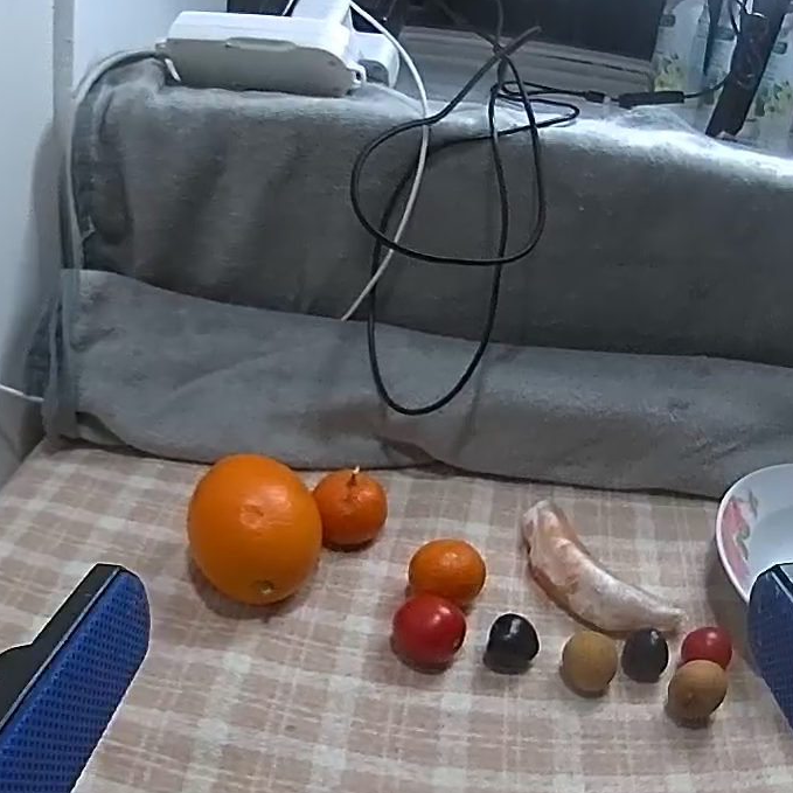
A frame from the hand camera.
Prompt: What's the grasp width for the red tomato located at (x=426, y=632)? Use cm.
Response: 3.2

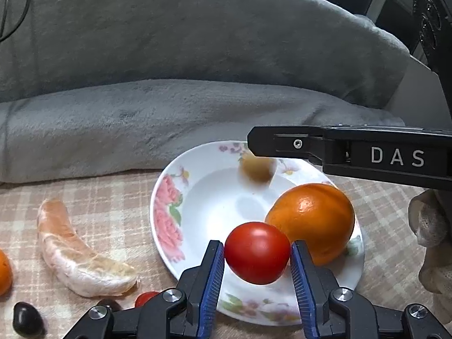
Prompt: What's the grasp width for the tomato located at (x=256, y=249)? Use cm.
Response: 3.0

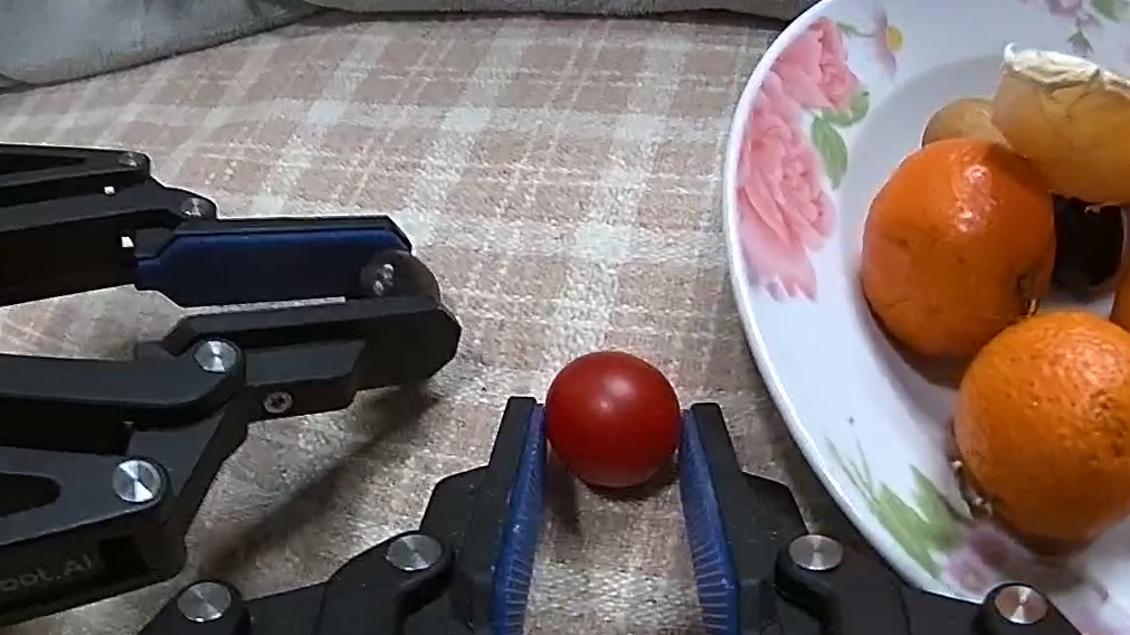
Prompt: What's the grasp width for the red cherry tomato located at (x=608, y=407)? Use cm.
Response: 2.3

